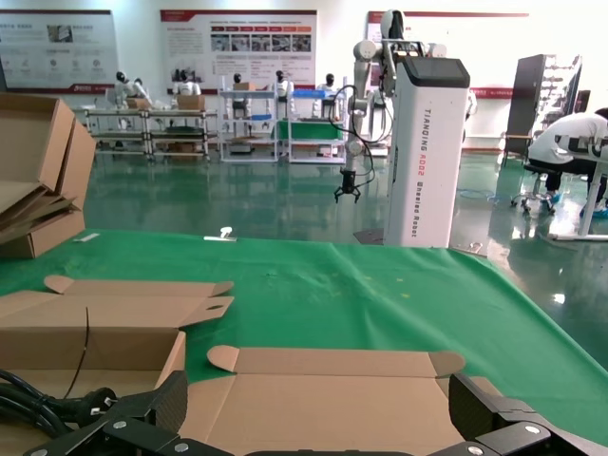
> distance from camera to point (320, 217)?
Point (320, 217) lies at roughly 3.44 m from the camera.
> Please compare point (148, 48) and point (142, 280) and say which is nearer to the camera.
Between point (148, 48) and point (142, 280), the one that comes first in depth is point (142, 280).
> Quick one: depth of point (560, 161)?
Point (560, 161) is at a depth of 2.81 m.
> Is it more than 0.9 m from the camera to point (571, 315)? Yes or no?
Yes
> Which one is more in the foreground, point (478, 89) or point (354, 175)?
For point (478, 89) versus point (354, 175), closer to the camera is point (354, 175).
